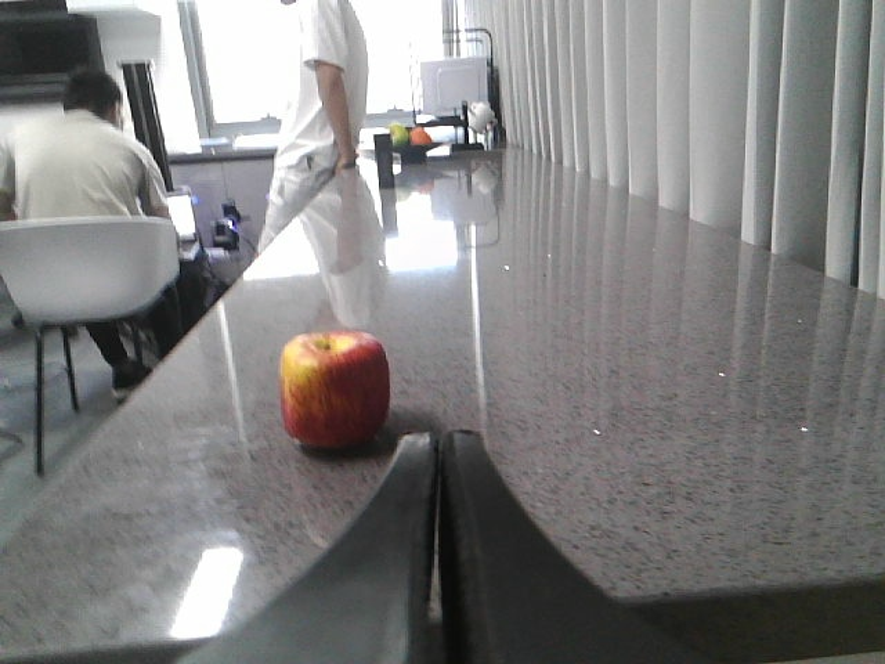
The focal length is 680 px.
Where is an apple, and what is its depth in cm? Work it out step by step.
Position in the image: (333, 390)
Edge pixels: (331, 331), (338, 448)
Apparent span = sqrt((338 - 331)^2 + (448 - 331)^2) = 117 px
Actual span: about 7.6 cm
Depth = focal length * actual span / apparent span = 680 * 7.6 / 117 = 44.2 cm
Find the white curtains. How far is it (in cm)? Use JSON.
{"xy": [775, 112], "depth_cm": 83.1}
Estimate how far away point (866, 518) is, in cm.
33.3
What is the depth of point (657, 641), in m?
0.067
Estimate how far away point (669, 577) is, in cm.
30.3
